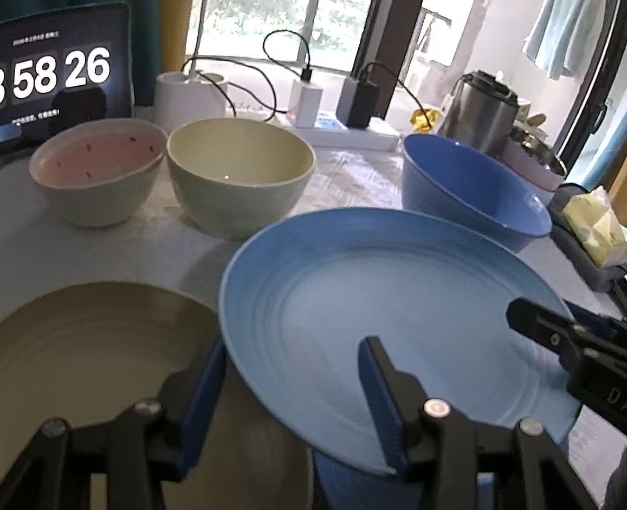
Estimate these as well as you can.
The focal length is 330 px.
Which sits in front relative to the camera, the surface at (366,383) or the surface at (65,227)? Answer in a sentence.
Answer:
The surface at (366,383) is closer to the camera.
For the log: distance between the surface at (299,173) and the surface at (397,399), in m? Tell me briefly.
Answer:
roughly 0.219 metres
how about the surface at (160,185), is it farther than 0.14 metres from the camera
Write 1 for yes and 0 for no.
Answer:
1
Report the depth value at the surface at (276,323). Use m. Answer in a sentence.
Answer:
It's about 0.162 metres away.
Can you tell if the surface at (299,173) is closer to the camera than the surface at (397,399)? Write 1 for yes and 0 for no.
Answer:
0
